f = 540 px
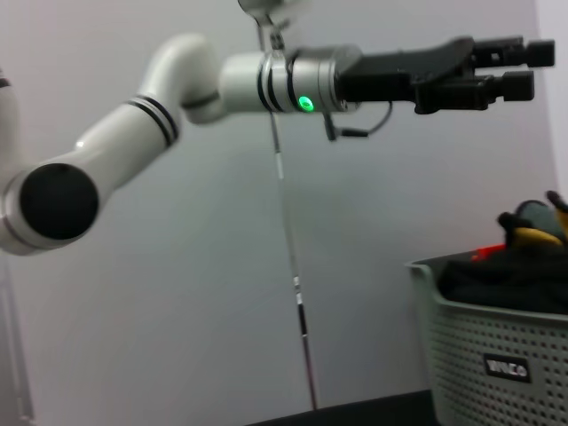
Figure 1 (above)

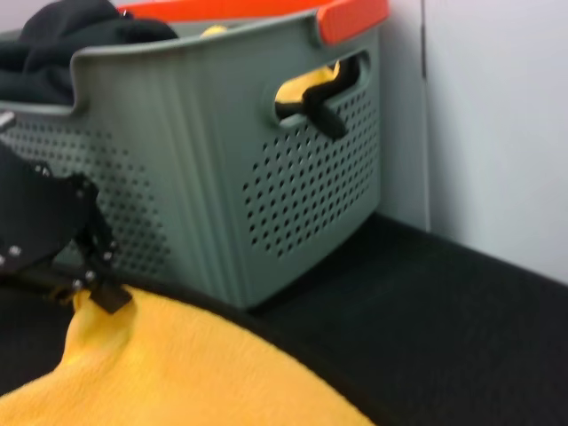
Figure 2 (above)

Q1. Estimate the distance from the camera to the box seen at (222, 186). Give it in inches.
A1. about 13.0 inches

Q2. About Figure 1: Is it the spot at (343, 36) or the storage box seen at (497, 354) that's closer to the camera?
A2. the storage box seen at (497, 354)

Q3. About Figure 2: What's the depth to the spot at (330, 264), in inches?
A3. about 17.2 inches

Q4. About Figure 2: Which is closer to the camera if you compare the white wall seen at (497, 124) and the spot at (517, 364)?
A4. the spot at (517, 364)

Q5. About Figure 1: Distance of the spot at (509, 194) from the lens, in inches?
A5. about 30.2 inches

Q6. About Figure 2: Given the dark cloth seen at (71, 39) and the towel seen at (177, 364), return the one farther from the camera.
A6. the dark cloth

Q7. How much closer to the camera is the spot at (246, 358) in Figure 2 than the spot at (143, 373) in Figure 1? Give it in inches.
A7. 15.0 inches

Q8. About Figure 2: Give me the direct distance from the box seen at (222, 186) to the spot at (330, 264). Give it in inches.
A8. about 5.6 inches

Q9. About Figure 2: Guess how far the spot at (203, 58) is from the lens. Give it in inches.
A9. about 11.4 inches

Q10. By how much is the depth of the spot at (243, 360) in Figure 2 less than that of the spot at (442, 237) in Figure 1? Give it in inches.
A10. 17.3 inches

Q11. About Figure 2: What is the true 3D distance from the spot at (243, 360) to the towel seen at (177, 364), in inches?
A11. about 1.5 inches

